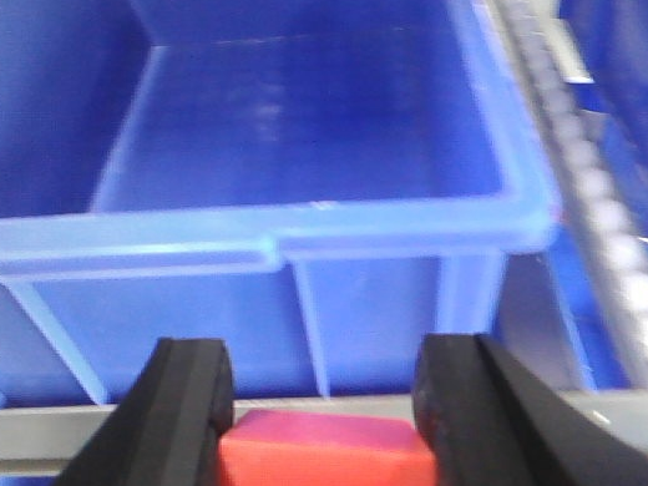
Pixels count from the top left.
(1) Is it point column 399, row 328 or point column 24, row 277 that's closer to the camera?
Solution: point column 24, row 277
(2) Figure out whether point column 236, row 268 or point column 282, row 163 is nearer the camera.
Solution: point column 236, row 268
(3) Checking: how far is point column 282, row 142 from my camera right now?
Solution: 561 mm
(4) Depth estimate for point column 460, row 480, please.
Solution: 80 mm
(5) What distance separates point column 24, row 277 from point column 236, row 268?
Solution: 93 mm
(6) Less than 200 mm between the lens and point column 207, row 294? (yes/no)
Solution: no
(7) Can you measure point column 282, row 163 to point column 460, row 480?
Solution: 476 mm
